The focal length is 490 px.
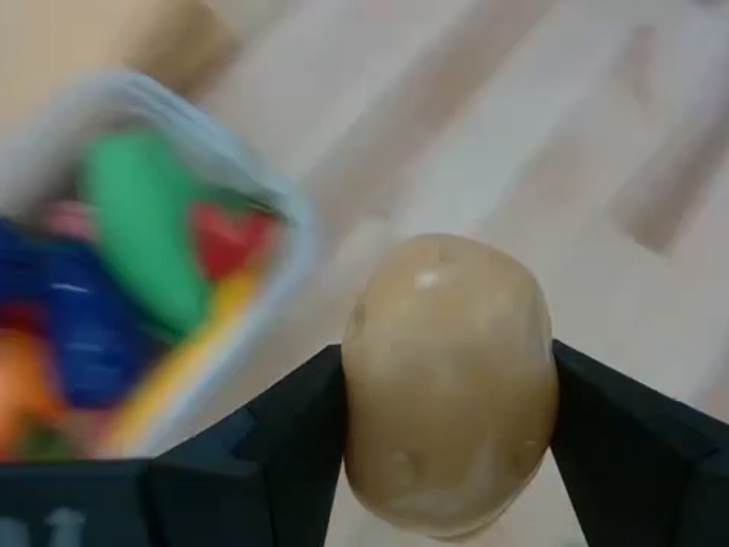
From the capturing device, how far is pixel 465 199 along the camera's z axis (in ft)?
0.82

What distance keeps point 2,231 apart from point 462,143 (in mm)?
202

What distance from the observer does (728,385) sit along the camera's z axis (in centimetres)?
23.3

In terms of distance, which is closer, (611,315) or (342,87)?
(611,315)

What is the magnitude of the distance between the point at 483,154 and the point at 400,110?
50 mm

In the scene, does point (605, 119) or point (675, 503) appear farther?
point (605, 119)

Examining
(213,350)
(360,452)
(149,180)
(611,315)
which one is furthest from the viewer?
(611,315)

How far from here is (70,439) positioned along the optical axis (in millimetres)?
181

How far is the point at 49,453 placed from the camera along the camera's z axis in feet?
0.58

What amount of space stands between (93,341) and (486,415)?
0.15m

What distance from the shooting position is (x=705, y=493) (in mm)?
52

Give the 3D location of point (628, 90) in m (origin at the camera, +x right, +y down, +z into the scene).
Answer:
(0.151, -0.105, 0.272)

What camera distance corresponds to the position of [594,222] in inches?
9.90

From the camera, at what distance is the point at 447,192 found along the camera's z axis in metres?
0.25

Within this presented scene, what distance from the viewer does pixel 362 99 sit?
10.34 inches

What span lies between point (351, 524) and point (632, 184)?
0.22m

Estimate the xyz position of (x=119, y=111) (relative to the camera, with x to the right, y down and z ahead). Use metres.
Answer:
(-0.100, -0.066, 0.207)

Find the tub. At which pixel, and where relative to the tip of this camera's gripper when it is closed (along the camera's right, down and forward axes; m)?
(233, 198), offset (-0.068, -0.050, 0.089)
